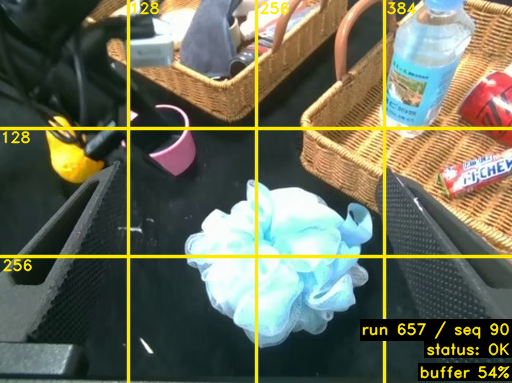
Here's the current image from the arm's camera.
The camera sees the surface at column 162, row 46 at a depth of 29.0 cm.
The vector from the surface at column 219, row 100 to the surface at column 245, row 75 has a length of 4.7 cm.
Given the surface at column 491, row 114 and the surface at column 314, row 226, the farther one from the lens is the surface at column 491, row 114.
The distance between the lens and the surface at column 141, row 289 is 36.7 cm.
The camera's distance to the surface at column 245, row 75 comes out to 45.2 cm.
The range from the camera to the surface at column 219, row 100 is 46.6 cm.
